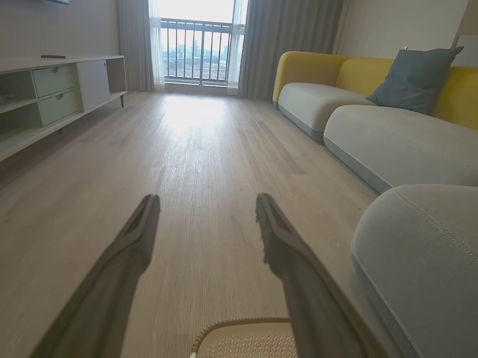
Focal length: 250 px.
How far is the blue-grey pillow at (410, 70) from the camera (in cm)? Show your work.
True size ≈ 36.8 cm
Edges: (393, 62), (442, 87)
Size in the image = sqrt((442 - 393)^2 + (87 - 62)^2) = 55 px
Distance from the camera = focal length * true size / size in the image = 250 * 36.8 / 55 = 167.3 cm
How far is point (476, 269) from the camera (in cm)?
38.9
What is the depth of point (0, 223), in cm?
87.4
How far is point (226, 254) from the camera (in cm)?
81.5
